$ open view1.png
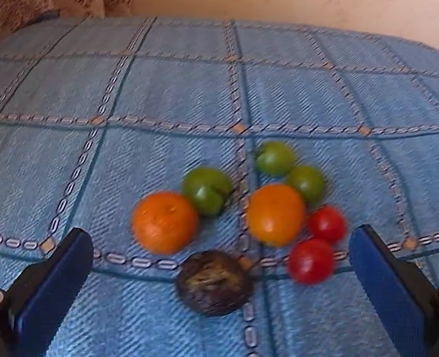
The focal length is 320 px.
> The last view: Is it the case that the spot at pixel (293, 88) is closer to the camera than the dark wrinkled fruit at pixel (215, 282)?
No.
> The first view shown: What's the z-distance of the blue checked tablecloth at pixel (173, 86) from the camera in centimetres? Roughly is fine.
31
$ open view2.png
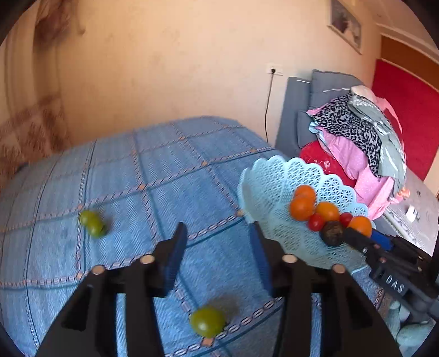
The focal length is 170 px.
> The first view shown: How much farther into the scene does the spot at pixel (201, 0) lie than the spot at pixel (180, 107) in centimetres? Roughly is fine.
68
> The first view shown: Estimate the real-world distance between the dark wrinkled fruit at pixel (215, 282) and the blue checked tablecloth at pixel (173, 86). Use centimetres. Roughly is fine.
22
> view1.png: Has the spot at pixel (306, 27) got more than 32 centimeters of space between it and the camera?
Yes.
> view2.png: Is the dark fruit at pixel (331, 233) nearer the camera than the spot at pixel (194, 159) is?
Yes.
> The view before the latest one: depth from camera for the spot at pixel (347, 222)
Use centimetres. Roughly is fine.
22
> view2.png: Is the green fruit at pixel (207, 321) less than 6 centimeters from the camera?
No.
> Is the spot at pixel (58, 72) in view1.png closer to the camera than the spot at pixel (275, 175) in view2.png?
No.
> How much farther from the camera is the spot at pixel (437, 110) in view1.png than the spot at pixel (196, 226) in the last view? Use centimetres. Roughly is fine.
9
